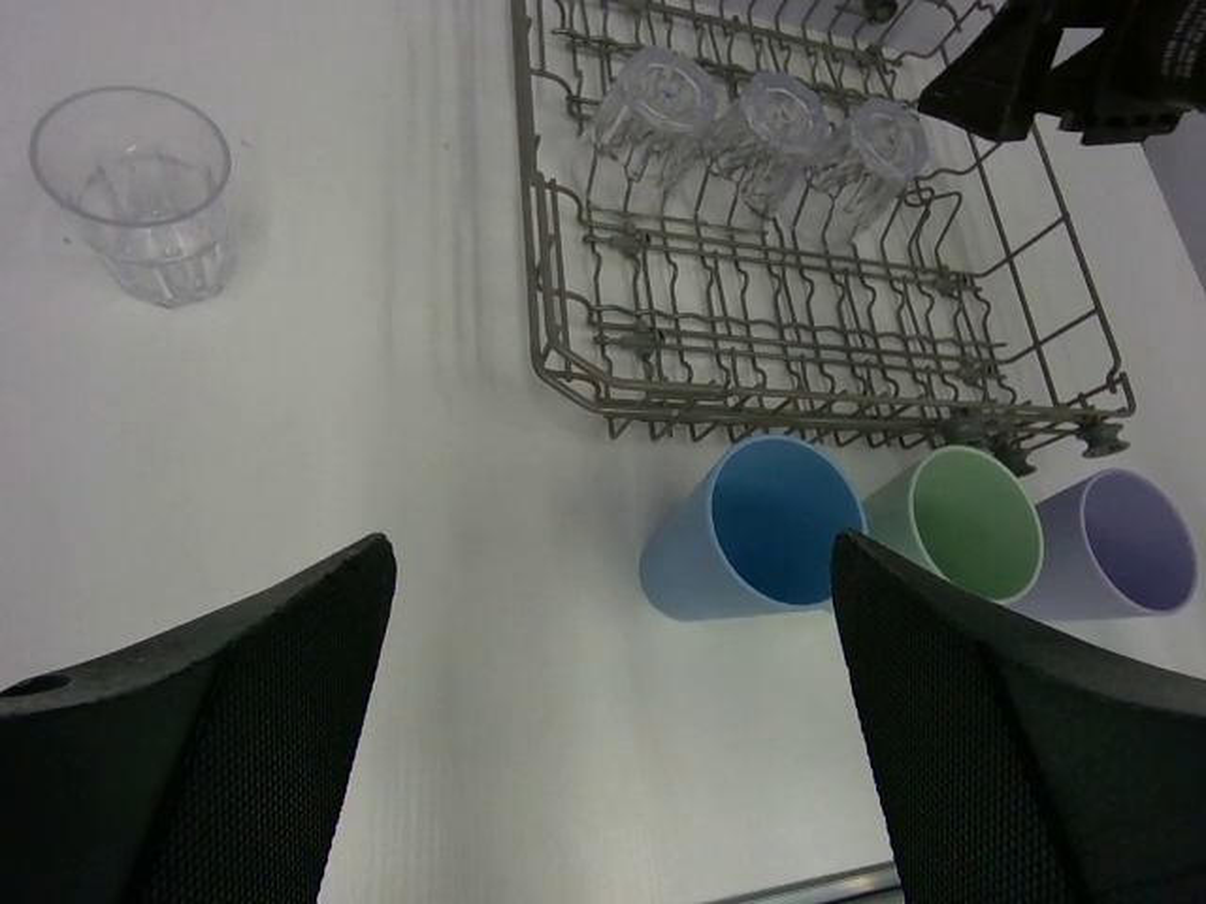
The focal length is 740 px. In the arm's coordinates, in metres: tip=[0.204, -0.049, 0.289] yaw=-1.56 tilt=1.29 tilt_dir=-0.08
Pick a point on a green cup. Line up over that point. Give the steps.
Green cup: pixel (952, 513)
Spot straight below the gripper: (449, 684)
Offset right in the image ≈ 0.275 m
Offset up in the image ≈ 0.096 m
Image right, in the arm's axes = (cos(yaw), sin(yaw)) = (cos(-1.56), sin(-1.56)) = (0.011, -1.000)
Image up, in the arm's axes = (-sin(yaw), cos(yaw)) = (1.000, 0.011)
Move = offset right × image right + offset up × image up = 0.275 × (0.011, -1.000) + 0.096 × (1.000, 0.011) = (0.099, -0.274) m
Target = tip + move = (0.204, -0.049) + (0.099, -0.274) = (0.303, -0.323) m
Length of the move = √(0.099² + (-0.274)²) = 0.291 m
Lined up before moving (within 0.02 m)? 0.291 ≥ 0.02, so no
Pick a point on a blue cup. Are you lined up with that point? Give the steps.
Blue cup: pixel (784, 522)
Spot straight below the gripper: (449, 684)
Offset right in the image ≈ 0.169 m
Offset up in the image ≈ 0.084 m
Image right, in the arm's axes = (cos(yaw), sin(yaw)) = (cos(-1.56), sin(-1.56)) = (0.011, -1.000)
Image up, in the arm's axes = (-sin(yaw), cos(yaw)) = (1.000, 0.011)
Move = offset right × image right + offset up × image up = 0.169 × (0.011, -1.000) + 0.084 × (1.000, 0.011) = (0.086, -0.168) m
Target = tip + move = (0.204, -0.049) + (0.086, -0.168) = (0.290, -0.217) m
Length of the move = √(0.086² + (-0.168)²) = 0.189 m
Lined up (within 0.02 m)? 0.189 ≥ 0.02, so no
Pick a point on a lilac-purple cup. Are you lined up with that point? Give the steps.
Lilac-purple cup: pixel (1120, 545)
Spot straight below the gripper: (449, 684)
Offset right in the image ≈ 0.397 m
Offset up in the image ≈ 0.084 m
Image right, in the arm's axes = (cos(yaw), sin(yaw)) = (cos(-1.56), sin(-1.56)) = (0.011, -1.000)
Image up, in the arm's axes = (-sin(yaw), cos(yaw)) = (1.000, 0.011)
Move = offset right × image right + offset up × image up = 0.397 × (0.011, -1.000) + 0.084 × (1.000, 0.011) = (0.088, -0.396) m
Target = tip + move = (0.204, -0.049) + (0.088, -0.396) = (0.292, -0.445) m
Length of the move = √(0.088² + (-0.396)²) = 0.406 m
Lined up (within 0.02 m)? 0.406 ≥ 0.02, so no
